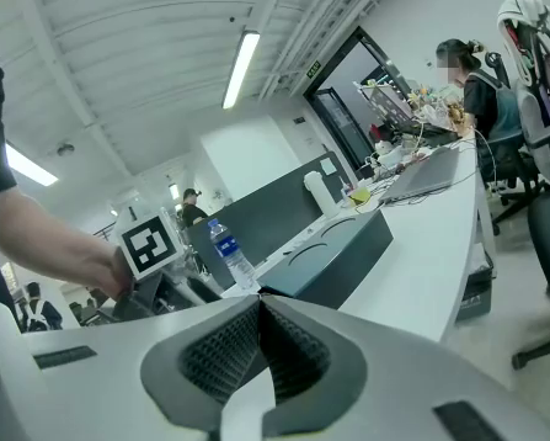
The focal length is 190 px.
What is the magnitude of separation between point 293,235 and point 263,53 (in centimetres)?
267.3

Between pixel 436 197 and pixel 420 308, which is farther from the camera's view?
pixel 436 197

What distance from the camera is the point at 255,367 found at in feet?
0.708

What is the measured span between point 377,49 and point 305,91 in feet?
5.347

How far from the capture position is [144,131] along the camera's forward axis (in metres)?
2.110

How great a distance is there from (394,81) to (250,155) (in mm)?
2620

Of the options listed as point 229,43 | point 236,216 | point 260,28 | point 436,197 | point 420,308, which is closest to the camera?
point 420,308

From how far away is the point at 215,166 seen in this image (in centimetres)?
246.8

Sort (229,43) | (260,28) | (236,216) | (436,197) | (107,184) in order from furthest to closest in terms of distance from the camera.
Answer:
(107,184) → (229,43) → (260,28) → (236,216) → (436,197)

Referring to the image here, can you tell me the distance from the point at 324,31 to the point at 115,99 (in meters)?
3.055

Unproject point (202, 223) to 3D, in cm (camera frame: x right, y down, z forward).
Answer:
(-23.4, 1.3, 57.5)

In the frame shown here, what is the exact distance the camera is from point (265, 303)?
10.4cm

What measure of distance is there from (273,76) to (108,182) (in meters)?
3.398

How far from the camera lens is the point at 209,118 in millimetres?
2492

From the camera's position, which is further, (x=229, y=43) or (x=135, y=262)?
(x=229, y=43)

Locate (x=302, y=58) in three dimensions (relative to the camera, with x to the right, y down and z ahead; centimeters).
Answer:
(50.0, -268.1, 242.9)

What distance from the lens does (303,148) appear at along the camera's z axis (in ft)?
10.252

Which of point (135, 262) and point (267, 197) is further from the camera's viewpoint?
point (267, 197)

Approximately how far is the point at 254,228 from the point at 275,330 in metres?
0.580

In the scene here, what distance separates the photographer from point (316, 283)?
0.831 feet

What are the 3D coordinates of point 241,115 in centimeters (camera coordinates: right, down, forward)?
(-53.2, -171.3, 270.6)

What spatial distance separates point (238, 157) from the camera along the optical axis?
8.566 ft

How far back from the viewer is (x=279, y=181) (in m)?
0.734
